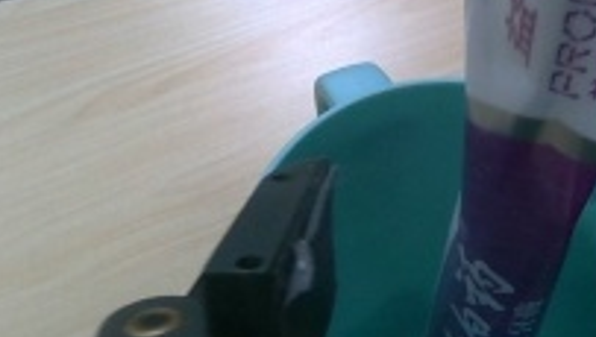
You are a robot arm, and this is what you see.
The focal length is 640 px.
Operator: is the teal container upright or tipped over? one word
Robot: Upright
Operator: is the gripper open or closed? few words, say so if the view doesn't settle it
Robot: can't tell, only one jaw visible
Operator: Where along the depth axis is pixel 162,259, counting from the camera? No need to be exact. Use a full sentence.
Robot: The image puts pixel 162,259 at a depth of 243 mm.
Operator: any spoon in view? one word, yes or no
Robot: No
